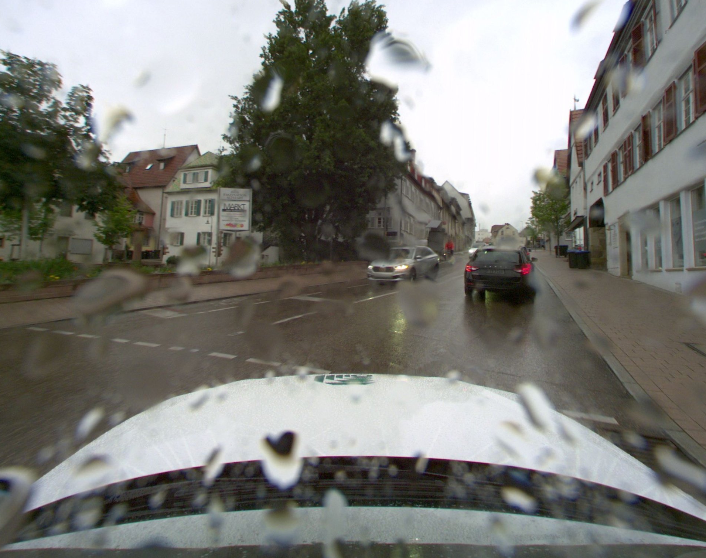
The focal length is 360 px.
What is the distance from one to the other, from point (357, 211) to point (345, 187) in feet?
10.5

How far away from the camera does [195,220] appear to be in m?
35.3

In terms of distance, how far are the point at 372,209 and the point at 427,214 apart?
15795 mm

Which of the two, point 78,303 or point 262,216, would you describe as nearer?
point 78,303

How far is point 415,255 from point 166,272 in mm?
9525

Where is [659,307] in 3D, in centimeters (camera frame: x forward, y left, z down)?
(842, -681, 58)

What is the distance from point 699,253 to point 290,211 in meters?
16.9

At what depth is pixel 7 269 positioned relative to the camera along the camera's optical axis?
10105 millimetres

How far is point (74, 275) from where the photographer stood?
11.0 meters

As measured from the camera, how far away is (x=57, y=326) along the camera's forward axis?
6.74 meters

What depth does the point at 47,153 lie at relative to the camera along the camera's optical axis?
10.9 meters

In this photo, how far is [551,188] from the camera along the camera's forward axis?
3842 centimetres

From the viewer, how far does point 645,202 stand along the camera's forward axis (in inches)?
480

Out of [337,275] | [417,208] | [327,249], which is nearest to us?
[337,275]

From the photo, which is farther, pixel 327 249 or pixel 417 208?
pixel 417 208

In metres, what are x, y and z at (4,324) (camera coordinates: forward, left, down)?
(6.90, 6.85, 0.87)

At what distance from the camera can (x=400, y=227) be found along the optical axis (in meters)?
28.5

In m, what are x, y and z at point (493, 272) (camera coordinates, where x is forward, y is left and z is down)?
(9.29, -3.55, -0.20)

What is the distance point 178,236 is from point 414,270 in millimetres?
30722

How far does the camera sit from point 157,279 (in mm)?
11535

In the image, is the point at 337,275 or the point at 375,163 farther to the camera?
the point at 375,163

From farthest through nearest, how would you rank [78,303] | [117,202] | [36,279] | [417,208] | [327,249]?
1. [417,208]
2. [327,249]
3. [117,202]
4. [36,279]
5. [78,303]

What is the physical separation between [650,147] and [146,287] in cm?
1664
